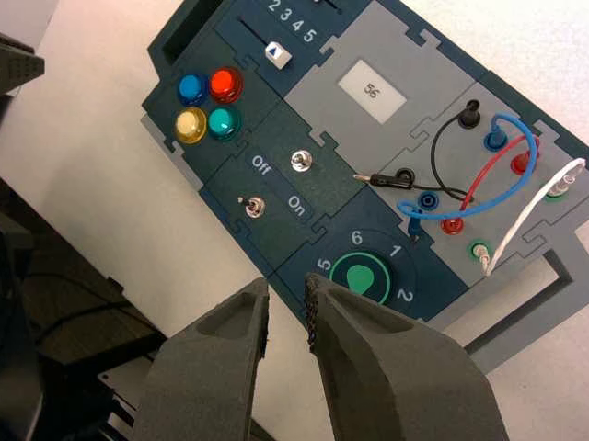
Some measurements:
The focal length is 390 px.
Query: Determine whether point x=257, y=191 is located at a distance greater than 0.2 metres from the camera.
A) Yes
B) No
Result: A
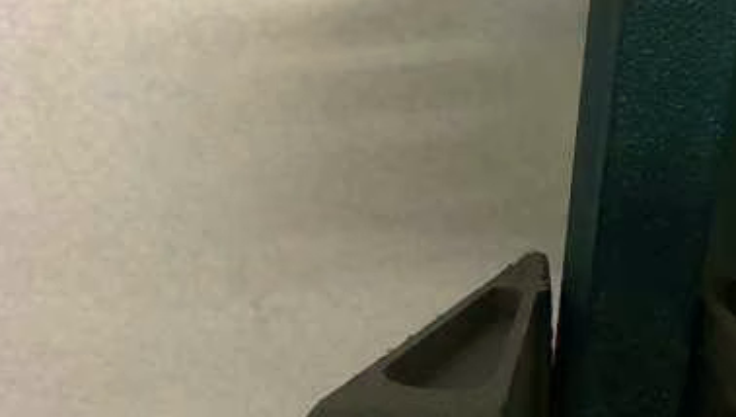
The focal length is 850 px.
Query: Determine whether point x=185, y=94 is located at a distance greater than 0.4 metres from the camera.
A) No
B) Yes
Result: A
